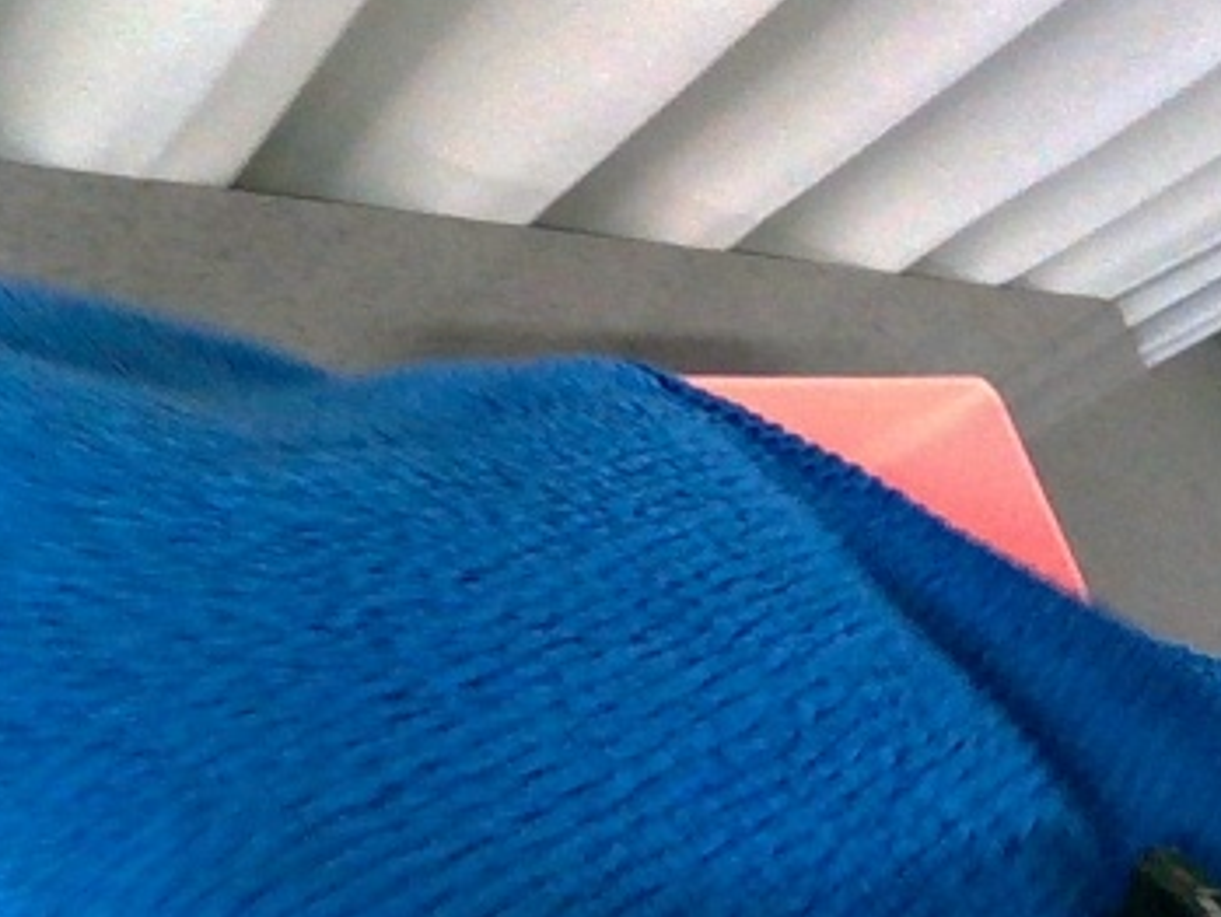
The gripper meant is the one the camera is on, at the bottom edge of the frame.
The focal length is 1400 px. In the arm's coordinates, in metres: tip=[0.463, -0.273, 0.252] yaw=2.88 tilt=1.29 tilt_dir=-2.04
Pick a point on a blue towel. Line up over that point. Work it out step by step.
Blue towel: pixel (75, 659)
Where the gripper would land: (712, 902)
Error right in the image ≈ -0.046 m
Error up in the image ≈ 0.002 m
Image right, in the arm's axes = (cos(yaw), sin(yaw)) = (cos(2.88), sin(2.88)) = (-0.966, 0.259)
Image up, in the arm's axes = (-sin(yaw), cos(yaw)) = (-0.259, -0.966)
Move = error right × image right + error up × image up = -0.046 × (-0.966, 0.259) + 0.002 × (-0.259, -0.966) = (0.044, -0.014) m
Target = tip + move = (0.463, -0.273) + (0.044, -0.014) = (0.507, -0.287) m
Distance to move = √(0.044² + (-0.014)²) = 0.046 m
Already lined up (within 0.02 m)? 0.046 ≥ 0.02, so no
